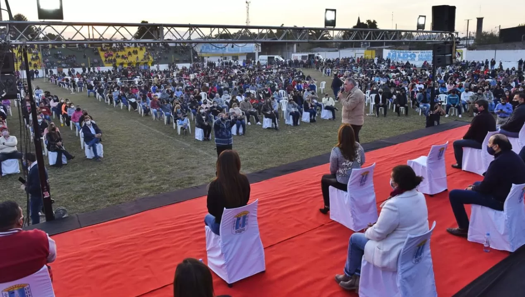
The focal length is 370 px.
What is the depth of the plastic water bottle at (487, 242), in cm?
405.1
